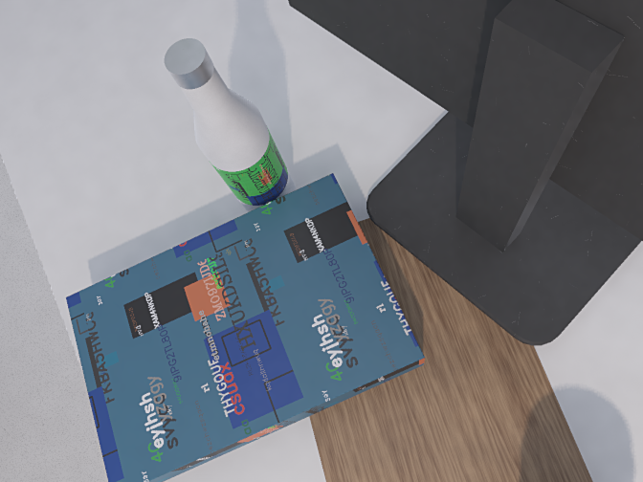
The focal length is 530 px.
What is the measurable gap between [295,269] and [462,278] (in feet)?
0.52

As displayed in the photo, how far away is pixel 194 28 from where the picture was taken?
0.67 meters

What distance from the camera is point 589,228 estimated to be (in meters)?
0.50

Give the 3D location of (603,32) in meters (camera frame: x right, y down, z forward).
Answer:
(0.135, -0.100, 0.259)

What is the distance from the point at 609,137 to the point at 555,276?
0.651 ft

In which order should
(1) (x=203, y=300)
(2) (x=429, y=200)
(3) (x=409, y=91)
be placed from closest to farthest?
(1) (x=203, y=300), (2) (x=429, y=200), (3) (x=409, y=91)

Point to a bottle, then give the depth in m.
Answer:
[229, 128], 0.418 m

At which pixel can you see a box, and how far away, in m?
[237, 335], 0.472 m

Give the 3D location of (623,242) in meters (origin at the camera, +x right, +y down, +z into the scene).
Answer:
(0.272, 0.001, 0.490)

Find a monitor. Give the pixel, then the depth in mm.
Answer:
(563, 120), 294 mm

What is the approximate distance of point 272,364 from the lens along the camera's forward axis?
458 mm

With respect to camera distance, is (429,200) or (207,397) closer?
(207,397)

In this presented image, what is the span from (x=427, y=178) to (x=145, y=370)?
32.7 centimetres

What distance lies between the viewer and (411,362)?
0.44 meters

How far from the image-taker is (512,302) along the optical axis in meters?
0.49

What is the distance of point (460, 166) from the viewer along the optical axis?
1.771ft

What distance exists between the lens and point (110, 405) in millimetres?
469

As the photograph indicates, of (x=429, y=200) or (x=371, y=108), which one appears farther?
(x=371, y=108)

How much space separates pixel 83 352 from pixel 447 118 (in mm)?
428

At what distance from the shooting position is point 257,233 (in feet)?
1.65
